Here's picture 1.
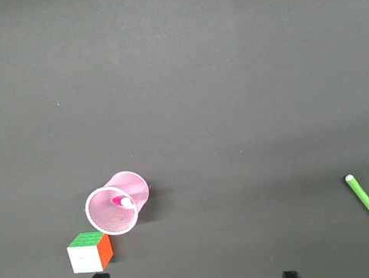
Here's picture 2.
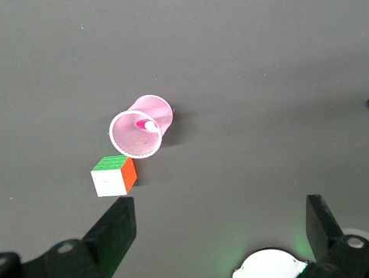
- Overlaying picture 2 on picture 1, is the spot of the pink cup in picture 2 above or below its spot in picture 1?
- Above.
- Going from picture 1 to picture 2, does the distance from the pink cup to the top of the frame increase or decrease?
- Decrease.
